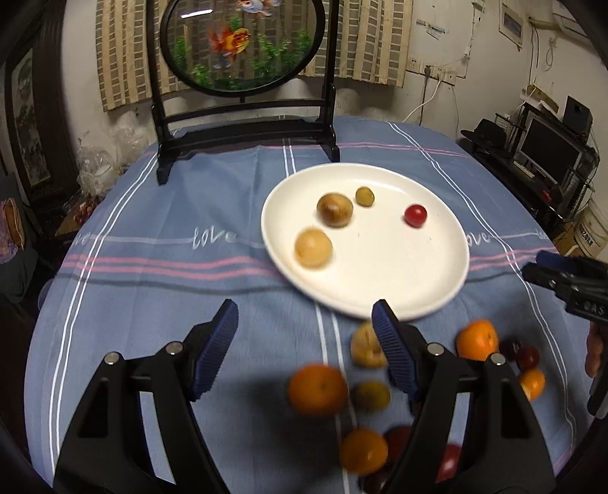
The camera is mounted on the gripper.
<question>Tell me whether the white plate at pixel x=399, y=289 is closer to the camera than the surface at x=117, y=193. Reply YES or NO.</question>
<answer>YES</answer>
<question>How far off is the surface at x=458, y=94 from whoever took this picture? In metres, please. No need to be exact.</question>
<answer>0.92 metres</answer>
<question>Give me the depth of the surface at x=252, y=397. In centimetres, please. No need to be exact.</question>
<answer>16 centimetres</answer>
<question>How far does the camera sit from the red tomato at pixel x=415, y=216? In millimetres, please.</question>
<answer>282 millimetres</answer>
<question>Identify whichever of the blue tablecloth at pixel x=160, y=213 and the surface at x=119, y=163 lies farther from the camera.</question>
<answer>The surface at x=119, y=163</answer>
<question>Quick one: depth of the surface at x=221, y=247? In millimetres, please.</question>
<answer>251 millimetres</answer>
